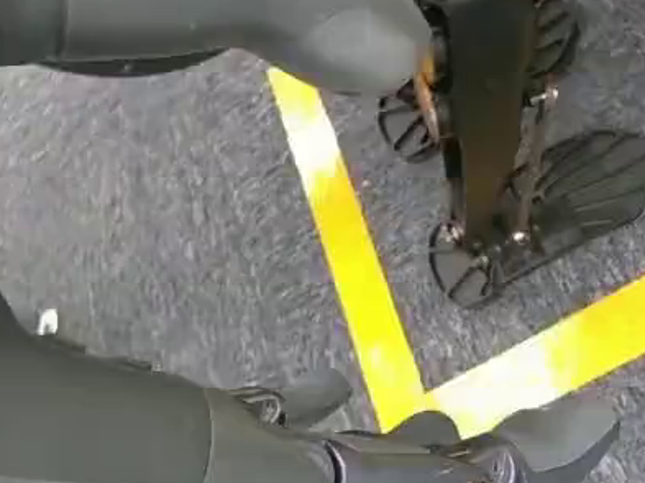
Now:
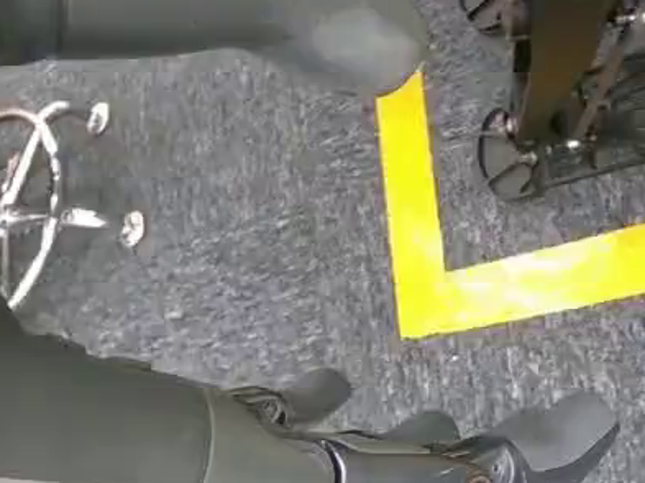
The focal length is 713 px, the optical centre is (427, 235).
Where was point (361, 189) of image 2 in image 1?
[325, 333]
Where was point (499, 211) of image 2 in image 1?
[464, 319]
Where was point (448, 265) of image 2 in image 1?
[427, 384]
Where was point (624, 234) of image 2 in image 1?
[588, 311]
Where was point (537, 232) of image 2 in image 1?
[506, 331]
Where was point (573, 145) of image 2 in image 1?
[519, 237]
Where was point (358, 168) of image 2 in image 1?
[318, 313]
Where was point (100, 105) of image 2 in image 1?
[48, 313]
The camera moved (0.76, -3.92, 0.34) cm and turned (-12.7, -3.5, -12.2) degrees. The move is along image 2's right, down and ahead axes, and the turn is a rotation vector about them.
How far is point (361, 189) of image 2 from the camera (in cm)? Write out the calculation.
Same point in image 1: (325, 333)
Lens distortion: small
Without the rotation = (325, 333) rotated by (12.7, 3.5, 12.2) degrees = (368, 156)
Shift in y = 156 − 189 = -33 px
Pixels from centre = 156 − 235 = -79 px
Depth = (focal length × move down − pixels from centre × move ahead) / shift = (713 × (-3.92) − (-79) × 0.34) / (-33) = (-2794.96 − (-26.86)) / (-33) = -2768.1 / (-33) = 83.9 cm
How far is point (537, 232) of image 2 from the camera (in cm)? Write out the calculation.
Same point in image 1: (506, 331)
Lens distortion: small
Without the rotation = (506, 331) rotated by (12.7, 3.5, 12.2) degrees = (544, 193)
Shift in y = 193 − 232 = -39 px
Pixels from centre = 193 − 235 = -42 px
Depth = (focal length × move down − pixels from centre × move ahead) / shift = (713 × (-3.92) − (-42) × 0.34) / (-39) = (-2794.96 − (-14.28)) / (-39) = -2780.68 / (-39) = 71.3 cm
